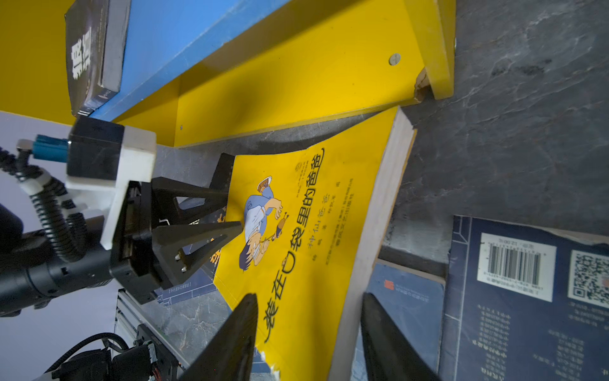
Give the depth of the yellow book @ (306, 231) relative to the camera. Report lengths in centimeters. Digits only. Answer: 12.5
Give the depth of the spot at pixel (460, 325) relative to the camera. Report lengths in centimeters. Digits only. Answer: 14.6
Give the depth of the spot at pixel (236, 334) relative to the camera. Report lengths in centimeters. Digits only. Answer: 7.4
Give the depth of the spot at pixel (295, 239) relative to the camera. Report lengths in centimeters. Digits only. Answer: 13.4
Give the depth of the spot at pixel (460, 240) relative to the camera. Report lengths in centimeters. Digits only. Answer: 15.0
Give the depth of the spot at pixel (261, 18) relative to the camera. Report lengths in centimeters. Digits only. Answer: 10.5
